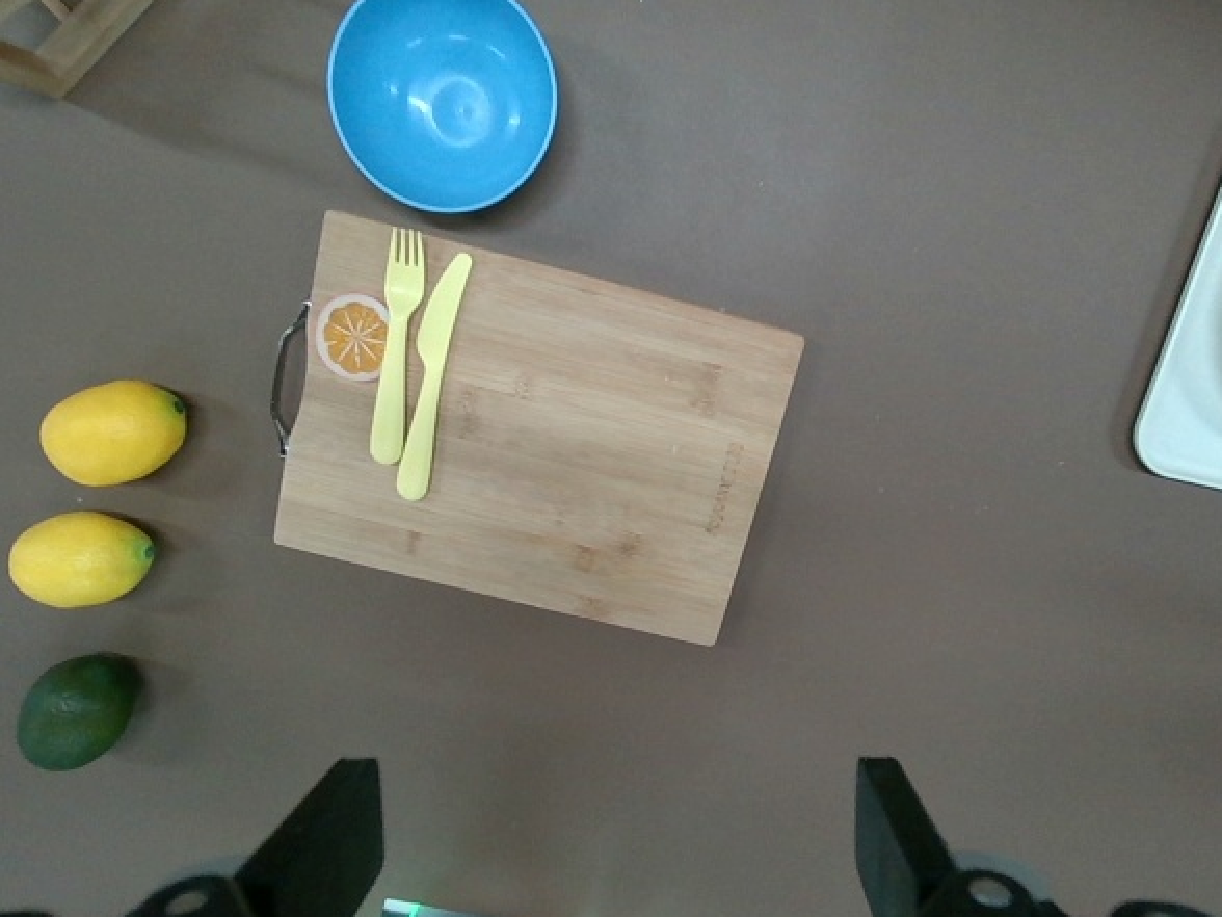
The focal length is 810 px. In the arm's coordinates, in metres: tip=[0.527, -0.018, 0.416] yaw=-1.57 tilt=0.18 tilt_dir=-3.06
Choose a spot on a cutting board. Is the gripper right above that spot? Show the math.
Cutting board: pixel (612, 410)
Spot straight below the gripper: (646, 404)
Error right in the image ≈ -0.025 m
Error up in the image ≈ -0.004 m
Image right, in the arm's axes = (cos(yaw), sin(yaw)) = (cos(-1.57), sin(-1.57)) = (0.001, -1.000)
Image up, in the arm's axes = (-sin(yaw), cos(yaw)) = (1.000, 0.001)
Move = error right × image right + error up × image up = -0.025 × (0.001, -1.000) + (-0.004) × (1.000, 0.001) = (-0.004, 0.025) m
Target = tip + move = (0.527, -0.018) + (-0.004, 0.025) = (0.523, 0.007) m
Distance to move = √((-0.004)² + 0.025²) = 0.025 m
Lined up (within 0.02 m)? 0.025 ≥ 0.02, so no
